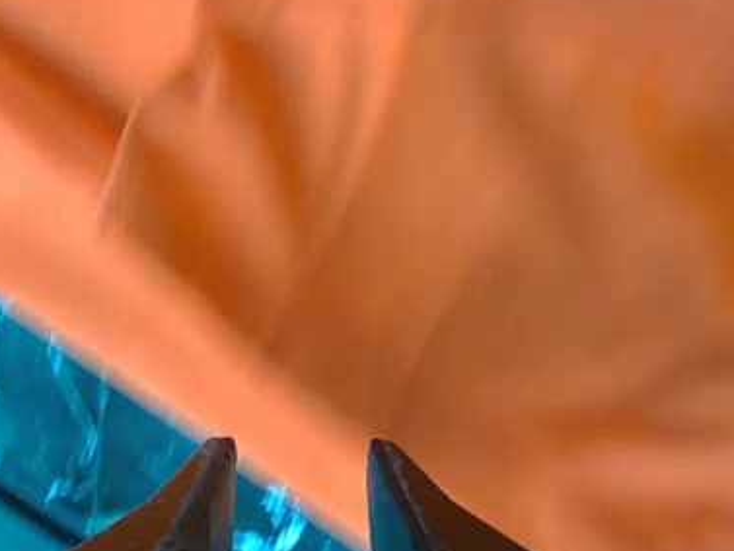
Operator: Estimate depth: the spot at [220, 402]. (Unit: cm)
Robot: 22.6
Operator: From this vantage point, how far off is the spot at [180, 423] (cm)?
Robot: 26.6
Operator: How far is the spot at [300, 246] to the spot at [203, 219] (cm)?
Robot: 2.4
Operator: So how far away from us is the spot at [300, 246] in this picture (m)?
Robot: 0.182
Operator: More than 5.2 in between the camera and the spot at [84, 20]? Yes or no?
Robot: Yes.
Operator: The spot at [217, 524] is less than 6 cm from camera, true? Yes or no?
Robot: No.
